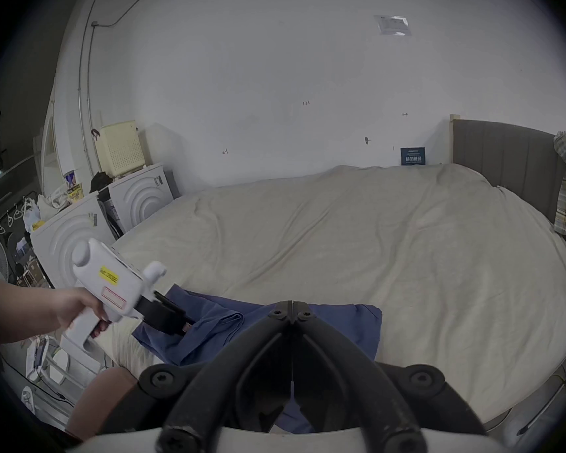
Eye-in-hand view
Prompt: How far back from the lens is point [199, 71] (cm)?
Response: Looks like 99.3 centimeters.

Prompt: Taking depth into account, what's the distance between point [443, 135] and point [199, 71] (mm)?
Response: Roughly 1768 millimeters.

